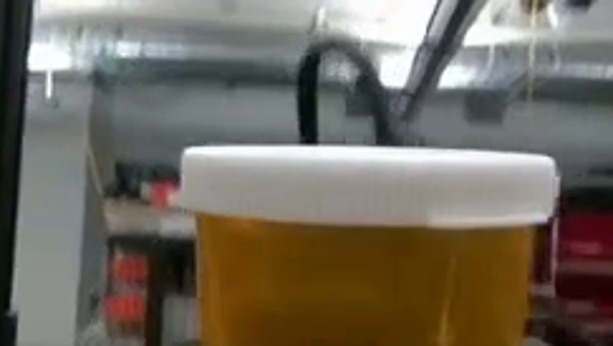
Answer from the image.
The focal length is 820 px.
how long is the thing, the white cap at 301,185
No need to be exact. Answer: 4 centimeters
Compute the depth of the white cap at 301,185 in camera coordinates. No need to be exact. Answer: 9 centimeters
